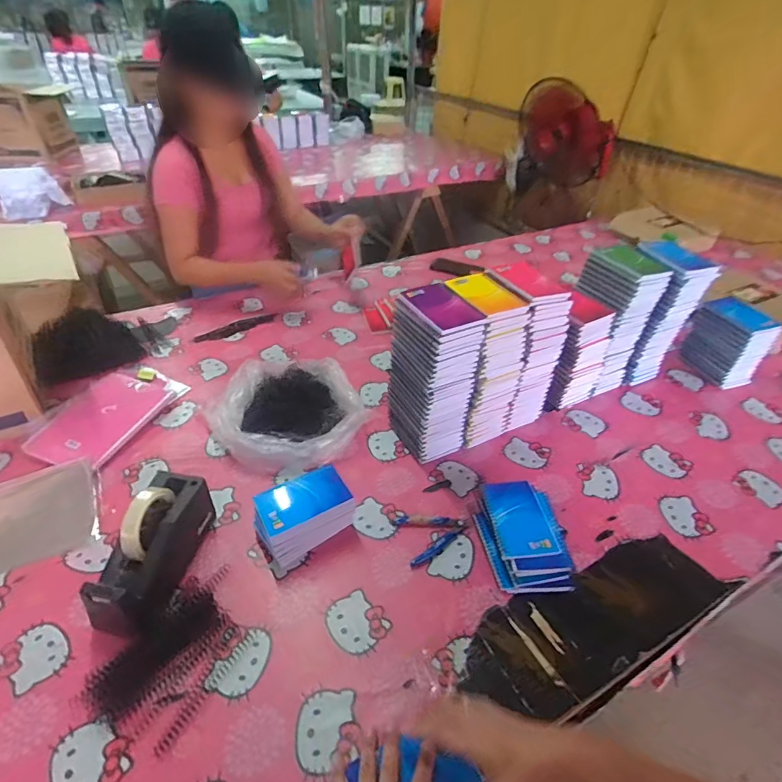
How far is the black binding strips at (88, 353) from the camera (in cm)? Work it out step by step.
Edge pixels: (33, 367), (138, 338)
Actual span: about 24.2 cm
Span in the image = sqrt((138 - 33)^2 + (367 - 338)^2) = 109 px
Focal length: about 470 px
Depth = focal length * actual span / span in the image = 470 * 24.2 / 109 = 104.3 cm
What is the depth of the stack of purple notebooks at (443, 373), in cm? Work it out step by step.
Edge pixels: (444, 283), (420, 462)
Actual span: about 32.0 cm
Span in the image = sqrt((444 - 420)^2 + (462 - 283)^2) = 181 px
Depth = focal length * actual span / span in the image = 470 * 32.0 / 181 = 83.1 cm
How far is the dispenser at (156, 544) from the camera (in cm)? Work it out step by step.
Edge pixels: (194, 476), (104, 632)
Actual span: about 24.9 cm
Span in the image = sqrt((194 - 104)^2 + (632 - 476)^2) = 180 px
Depth = focal length * actual span / span in the image = 470 * 24.9 / 180 = 65.0 cm
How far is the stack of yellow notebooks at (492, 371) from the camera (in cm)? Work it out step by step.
Edge pixels: (483, 272), (502, 434)
Actual span: about 30.4 cm
Span in the image = sqrt((502 - 483)^2 + (434 - 272)^2) = 163 px
Depth = focal length * actual span / span in the image = 470 * 30.4 / 163 = 87.7 cm
